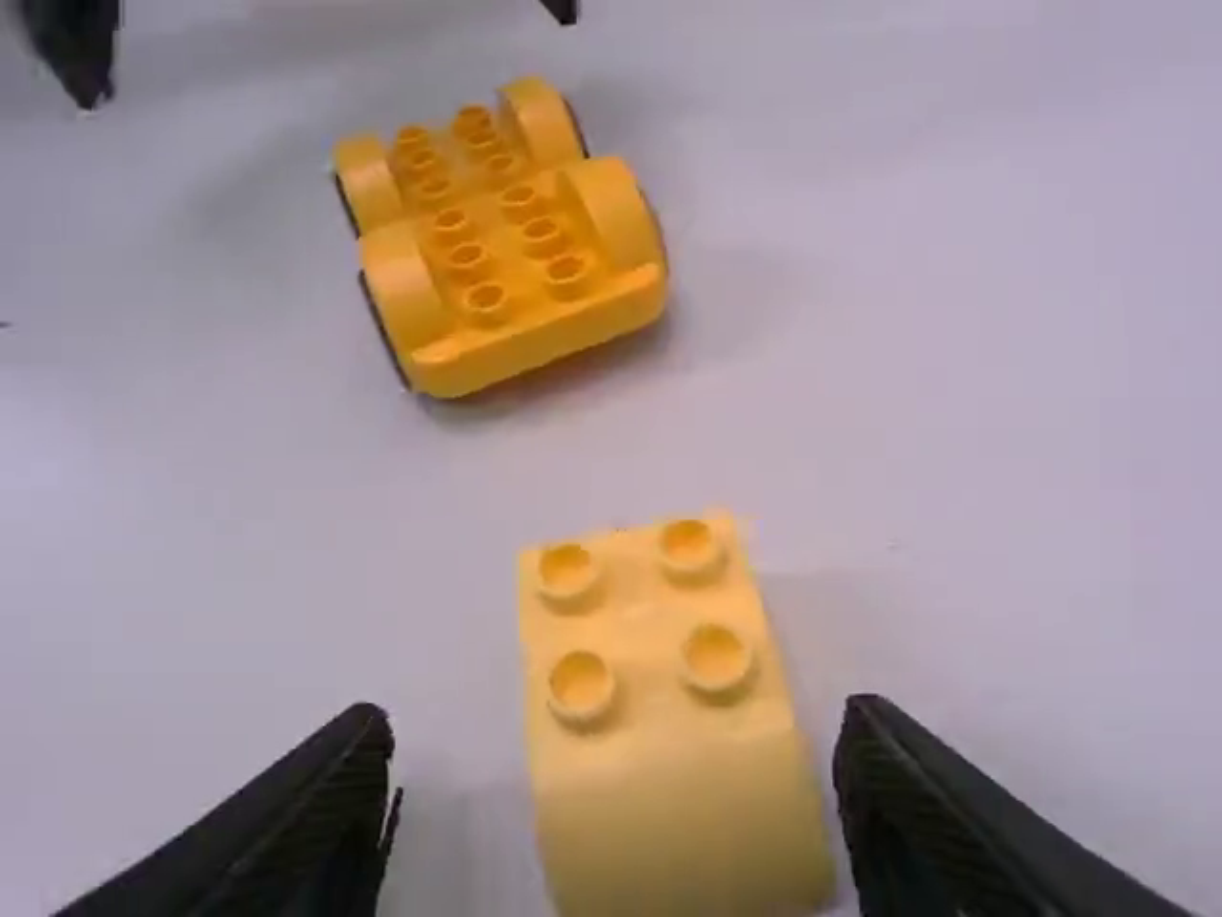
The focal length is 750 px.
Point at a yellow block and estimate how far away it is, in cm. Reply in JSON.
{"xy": [430, 167], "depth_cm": 16.7}
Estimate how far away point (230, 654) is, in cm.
12.9
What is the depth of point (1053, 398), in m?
0.136
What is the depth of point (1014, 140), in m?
0.192
